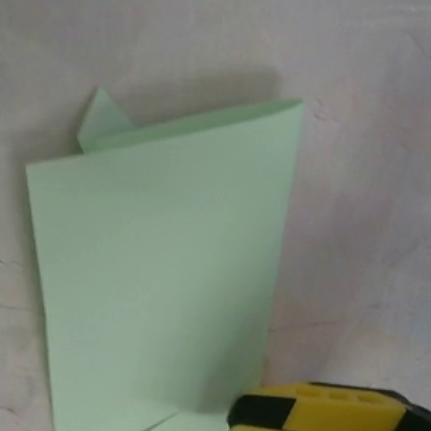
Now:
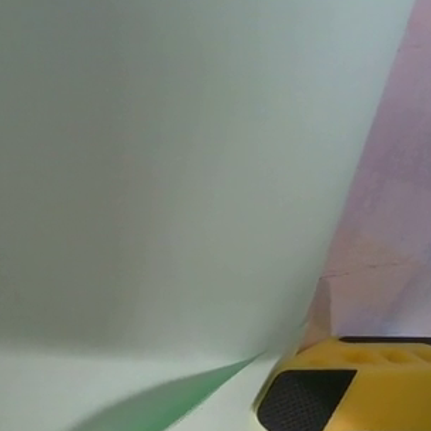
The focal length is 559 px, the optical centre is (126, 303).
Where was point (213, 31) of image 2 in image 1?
[190, 201]
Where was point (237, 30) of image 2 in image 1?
[202, 199]
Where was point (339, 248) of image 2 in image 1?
[283, 310]
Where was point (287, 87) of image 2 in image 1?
[232, 221]
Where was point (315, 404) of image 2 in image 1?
[278, 412]
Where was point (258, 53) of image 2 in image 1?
[214, 207]
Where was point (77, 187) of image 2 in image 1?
[130, 276]
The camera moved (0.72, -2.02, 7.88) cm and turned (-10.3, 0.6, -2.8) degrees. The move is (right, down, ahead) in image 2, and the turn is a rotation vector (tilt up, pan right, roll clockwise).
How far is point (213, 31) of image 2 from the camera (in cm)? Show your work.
Same point in image 1: (190, 201)
Lens distortion: small
Corrected for the turn = (190, 201) rotated by (10.3, -0.6, 2.8) degrees = (195, 96)
Shift in y = 96 - 31 = 65 px
Pixels from centre = 96 - 303 = -207 px
Depth = (focal length × move down - pixels from centre × move ahead) / shift = (559 × (-2.02) - (-207) × 7.88) / 65 = (-1129.18 - (-1631.16)) / 65 = 501.98 / 65 = 7.7 cm
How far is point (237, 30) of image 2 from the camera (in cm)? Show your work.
Same point in image 1: (202, 199)
Lens distortion: small
Corrected for the turn = (202, 199) rotated by (10.3, -0.6, 2.8) degrees = (208, 94)
Shift in y = 94 - 30 = 64 px
Pixels from centre = 94 - 303 = -209 px
Depth = (focal length × move down - pixels from centre × move ahead) / shift = (559 × (-2.02) - (-209) × 7.88) / 64 = (-1129.18 - (-1646.92)) / 64 = 517.74 / 64 = 8.1 cm
